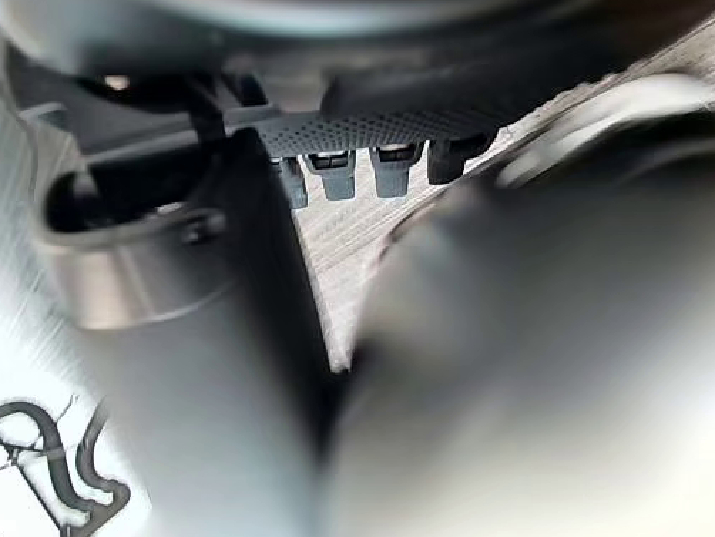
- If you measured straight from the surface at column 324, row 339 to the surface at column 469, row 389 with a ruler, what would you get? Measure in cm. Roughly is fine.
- 3 cm
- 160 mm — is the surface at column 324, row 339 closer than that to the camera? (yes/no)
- yes
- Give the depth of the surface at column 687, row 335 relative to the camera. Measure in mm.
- 64 mm
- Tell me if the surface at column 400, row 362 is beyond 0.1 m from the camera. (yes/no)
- no
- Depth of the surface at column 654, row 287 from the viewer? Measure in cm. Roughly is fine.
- 7 cm
